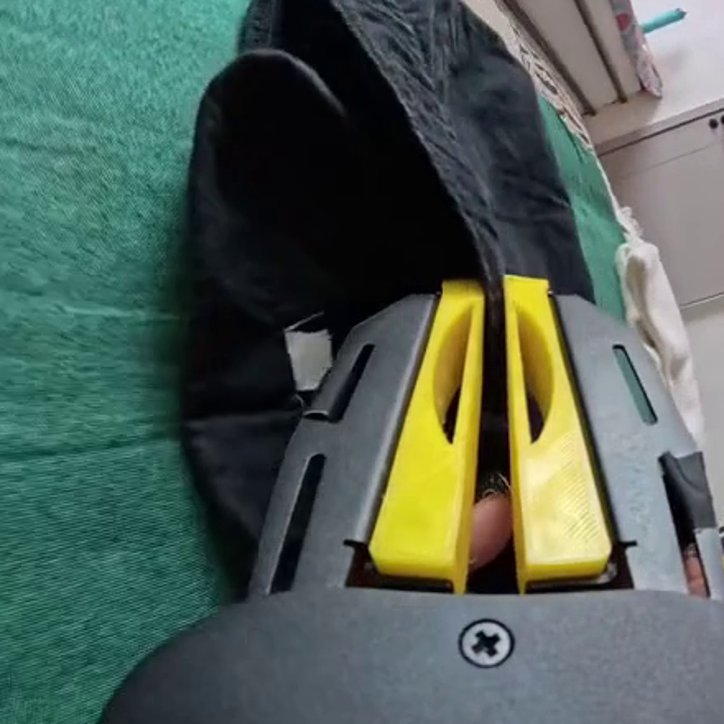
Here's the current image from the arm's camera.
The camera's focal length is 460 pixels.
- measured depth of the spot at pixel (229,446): 6.1 in
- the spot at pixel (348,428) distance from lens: 3.4 in
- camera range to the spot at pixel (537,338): 3.8 in
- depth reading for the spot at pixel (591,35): 59.3 in
